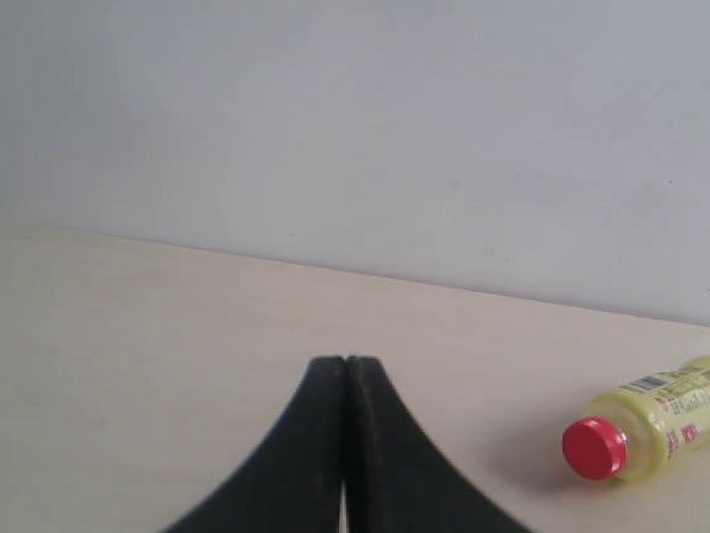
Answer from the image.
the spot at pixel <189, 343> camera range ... 531 millimeters
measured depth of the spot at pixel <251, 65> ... 601 millimeters
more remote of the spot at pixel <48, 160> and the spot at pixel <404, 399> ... The spot at pixel <48, 160>
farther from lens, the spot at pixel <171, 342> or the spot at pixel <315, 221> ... The spot at pixel <315, 221>
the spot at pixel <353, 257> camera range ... 702 millimeters
